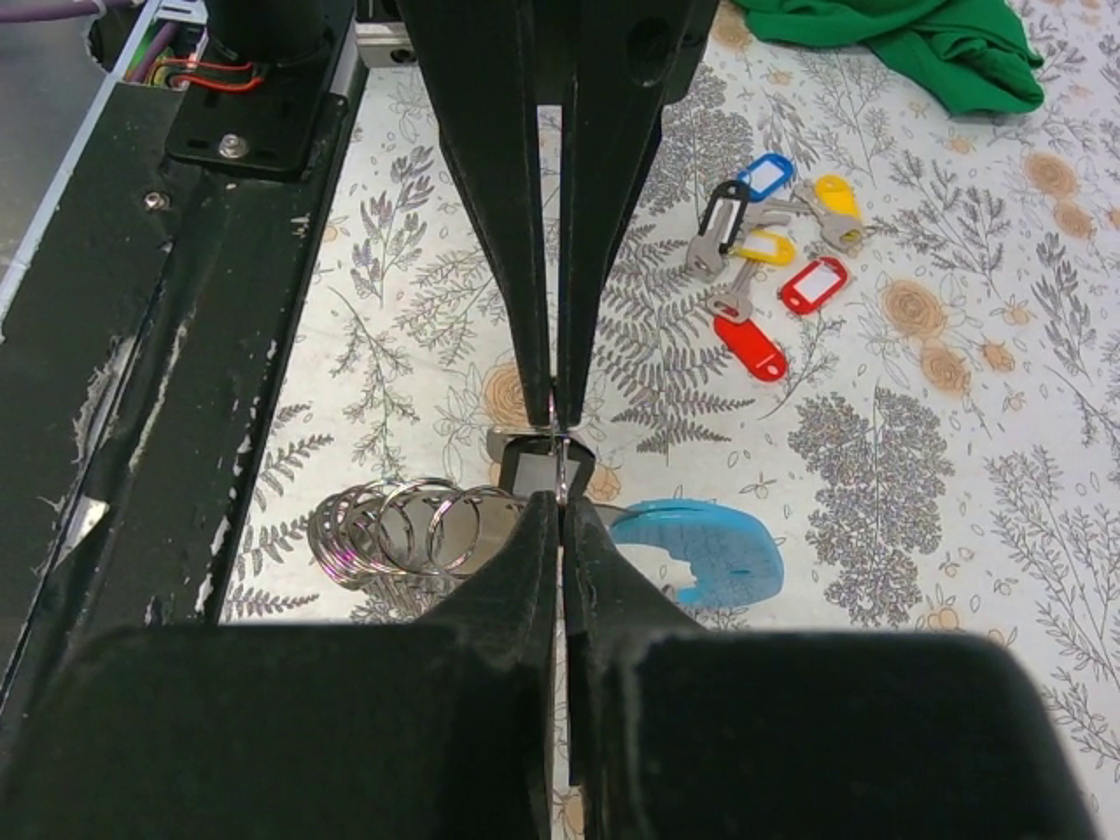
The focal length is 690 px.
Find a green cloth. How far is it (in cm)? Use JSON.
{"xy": [966, 51], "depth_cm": 46.2}
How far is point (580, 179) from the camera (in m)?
0.120
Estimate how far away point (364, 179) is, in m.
0.378
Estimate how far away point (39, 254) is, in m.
0.325
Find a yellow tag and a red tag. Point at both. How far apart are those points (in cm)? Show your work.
Yellow tag: pixel (763, 245), depth ~ 39.7 cm
Red tag: pixel (748, 342), depth ~ 36.6 cm
Difference across the image ~ 6.2 cm
Depth difference = 39.7 - 36.6 = 3.1 cm
Distance = sqrt(difference across the image**2 + depth difference**2) = sqrt(6.2**2 + 3.1**2) = 6.9 cm
